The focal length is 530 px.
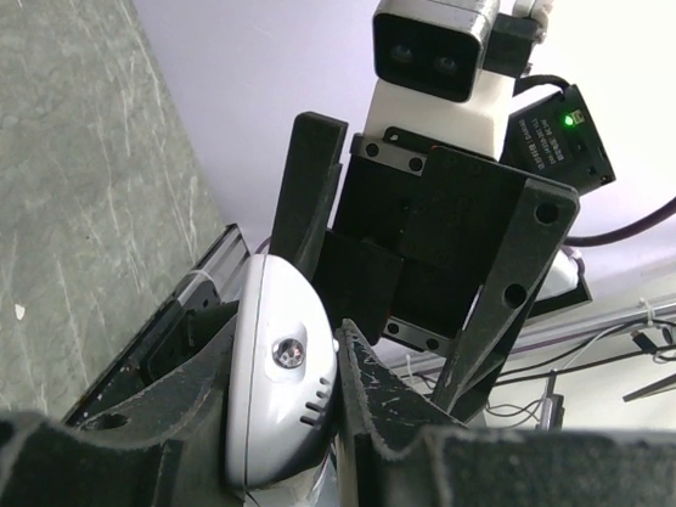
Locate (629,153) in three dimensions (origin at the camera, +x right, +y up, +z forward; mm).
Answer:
(405, 138, 743)

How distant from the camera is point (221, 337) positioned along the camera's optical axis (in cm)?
12.2

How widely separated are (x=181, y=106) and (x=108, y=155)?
26.2 centimetres

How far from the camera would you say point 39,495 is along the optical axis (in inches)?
1.44

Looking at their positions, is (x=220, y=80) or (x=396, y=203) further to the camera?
(x=220, y=80)

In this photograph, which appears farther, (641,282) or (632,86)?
(641,282)

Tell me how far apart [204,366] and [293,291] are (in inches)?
0.91

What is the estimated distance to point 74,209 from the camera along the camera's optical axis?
16.07 inches

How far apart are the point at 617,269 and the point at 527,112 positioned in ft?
2.164

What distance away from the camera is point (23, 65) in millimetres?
397

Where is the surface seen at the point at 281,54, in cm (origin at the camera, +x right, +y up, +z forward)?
(-7.5, 26.4, 69.7)

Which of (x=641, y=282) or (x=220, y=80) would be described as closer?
(x=220, y=80)

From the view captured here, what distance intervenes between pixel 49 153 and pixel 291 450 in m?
0.385

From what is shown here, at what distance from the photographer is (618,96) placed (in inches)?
27.93

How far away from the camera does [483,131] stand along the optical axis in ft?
0.709

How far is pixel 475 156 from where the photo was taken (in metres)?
0.214

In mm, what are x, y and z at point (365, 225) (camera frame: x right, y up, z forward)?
(12, 12, 238)

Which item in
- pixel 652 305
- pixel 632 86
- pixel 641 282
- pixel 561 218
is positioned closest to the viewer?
pixel 561 218

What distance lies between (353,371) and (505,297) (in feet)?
0.374

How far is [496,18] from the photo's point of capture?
194mm

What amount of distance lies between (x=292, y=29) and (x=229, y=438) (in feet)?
2.228

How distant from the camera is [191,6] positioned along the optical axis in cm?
68.1

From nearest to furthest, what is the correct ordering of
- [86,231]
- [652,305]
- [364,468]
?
1. [364,468]
2. [86,231]
3. [652,305]
